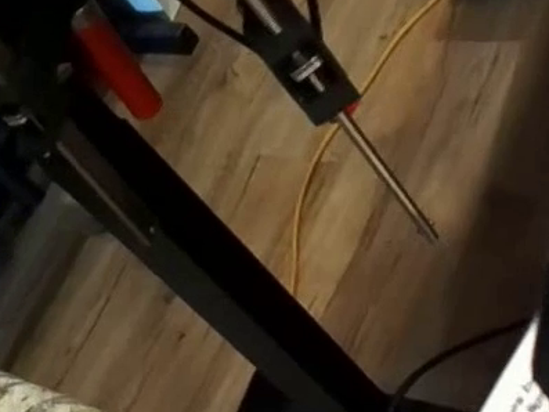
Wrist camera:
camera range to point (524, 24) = 1.560 m
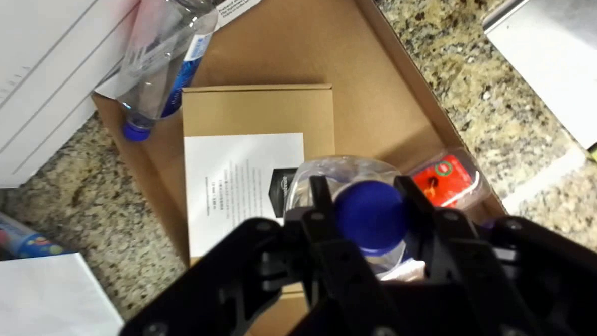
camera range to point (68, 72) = 0.385 m
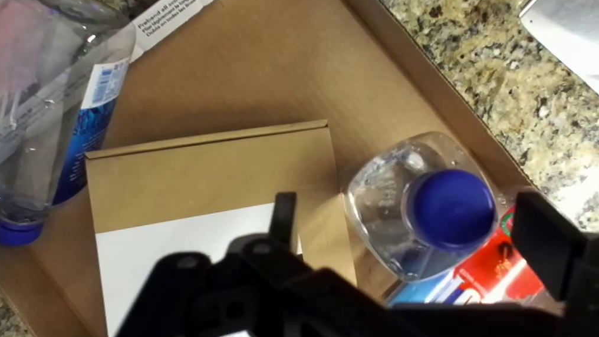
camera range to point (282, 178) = 0.307 m
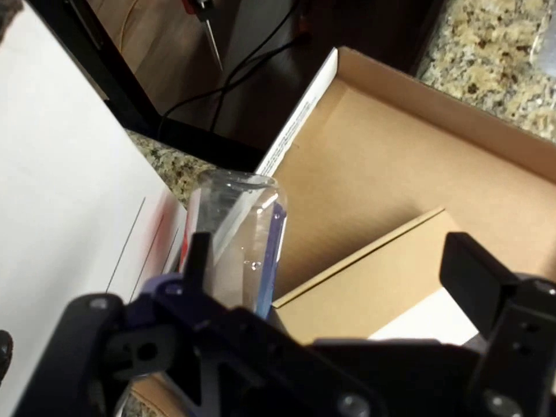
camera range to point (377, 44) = 1.378 m
